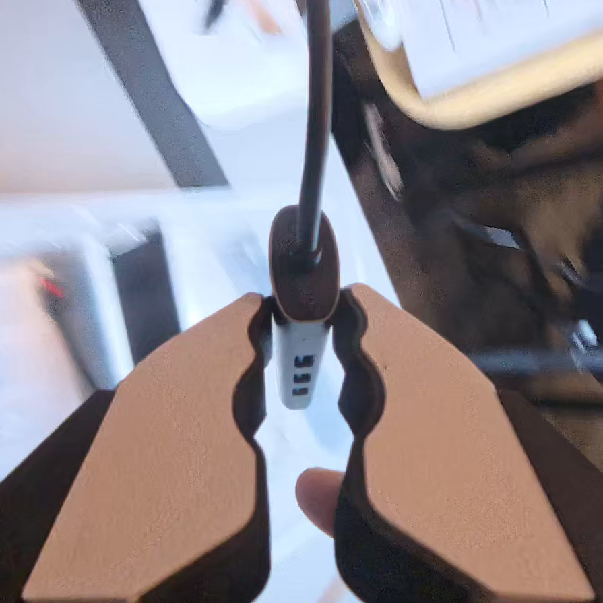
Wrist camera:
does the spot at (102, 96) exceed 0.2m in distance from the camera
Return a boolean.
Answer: True
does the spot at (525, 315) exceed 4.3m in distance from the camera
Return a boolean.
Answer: False
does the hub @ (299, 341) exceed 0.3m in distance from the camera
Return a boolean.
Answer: False
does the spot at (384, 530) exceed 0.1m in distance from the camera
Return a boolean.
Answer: False
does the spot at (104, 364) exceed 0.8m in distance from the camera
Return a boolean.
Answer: False
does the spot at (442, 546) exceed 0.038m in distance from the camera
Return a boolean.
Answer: True
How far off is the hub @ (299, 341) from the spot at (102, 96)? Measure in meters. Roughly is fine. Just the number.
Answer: 0.31
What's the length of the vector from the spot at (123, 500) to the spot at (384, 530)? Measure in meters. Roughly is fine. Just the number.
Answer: 0.04
